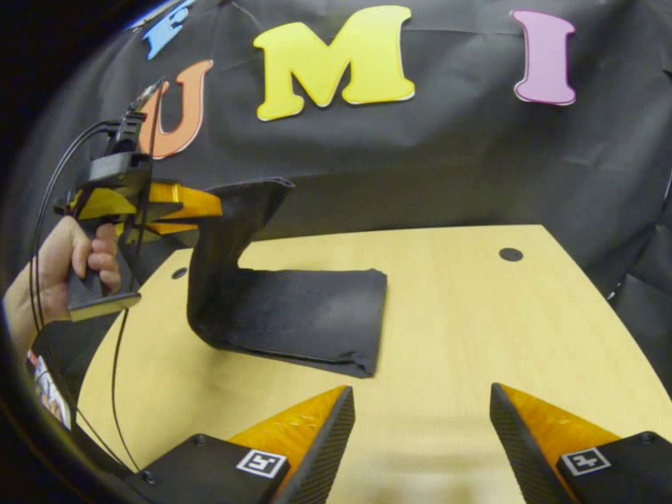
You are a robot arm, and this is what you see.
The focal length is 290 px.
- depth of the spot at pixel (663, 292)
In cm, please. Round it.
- 46cm.
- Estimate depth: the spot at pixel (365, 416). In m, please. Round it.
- 0.30m.
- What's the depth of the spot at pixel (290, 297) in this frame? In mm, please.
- 479mm.
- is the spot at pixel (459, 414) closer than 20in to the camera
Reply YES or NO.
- YES.
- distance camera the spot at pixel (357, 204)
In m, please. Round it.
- 0.68m.
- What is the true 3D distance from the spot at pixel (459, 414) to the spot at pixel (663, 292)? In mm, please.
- 917mm.
